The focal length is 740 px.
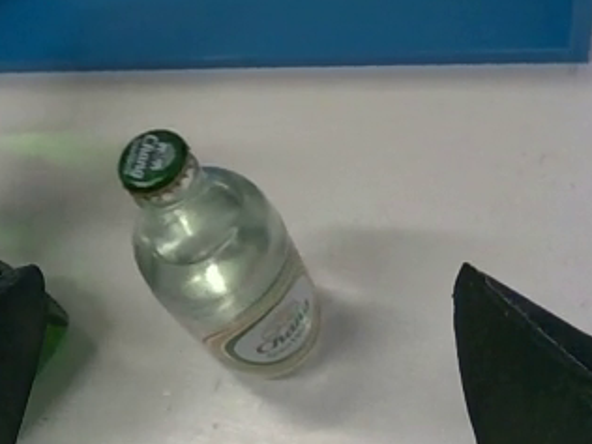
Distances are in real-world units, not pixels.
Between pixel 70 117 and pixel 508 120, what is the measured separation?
11.78 inches

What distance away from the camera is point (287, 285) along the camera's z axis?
1.050 feet

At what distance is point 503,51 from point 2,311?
388 mm

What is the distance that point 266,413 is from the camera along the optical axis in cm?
38.1

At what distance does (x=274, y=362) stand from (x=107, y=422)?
109 mm

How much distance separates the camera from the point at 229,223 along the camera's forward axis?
0.944ft

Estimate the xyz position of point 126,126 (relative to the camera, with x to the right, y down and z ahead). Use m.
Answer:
(-0.117, -0.066, 0.502)

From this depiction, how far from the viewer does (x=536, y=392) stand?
10.1cm

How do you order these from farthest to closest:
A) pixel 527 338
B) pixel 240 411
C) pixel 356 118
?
1. pixel 356 118
2. pixel 240 411
3. pixel 527 338

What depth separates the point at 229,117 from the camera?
48.5cm

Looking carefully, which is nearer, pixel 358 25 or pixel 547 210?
pixel 547 210

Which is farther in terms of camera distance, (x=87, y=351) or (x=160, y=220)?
(x=87, y=351)

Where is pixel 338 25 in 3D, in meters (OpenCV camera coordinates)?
(0.028, -0.133, 0.492)

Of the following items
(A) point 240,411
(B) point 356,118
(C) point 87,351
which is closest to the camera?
(A) point 240,411

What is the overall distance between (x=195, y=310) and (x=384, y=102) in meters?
0.216

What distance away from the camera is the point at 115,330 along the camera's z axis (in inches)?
16.72

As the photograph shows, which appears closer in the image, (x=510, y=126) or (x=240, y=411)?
(x=240, y=411)

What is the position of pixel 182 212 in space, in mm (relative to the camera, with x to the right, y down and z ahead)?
(-43, -4, 276)

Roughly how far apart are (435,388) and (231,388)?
0.106 meters

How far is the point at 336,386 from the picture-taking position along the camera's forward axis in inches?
14.96

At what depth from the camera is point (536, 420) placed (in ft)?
0.333

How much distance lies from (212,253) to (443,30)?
25.8 centimetres

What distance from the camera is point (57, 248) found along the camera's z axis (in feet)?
1.521
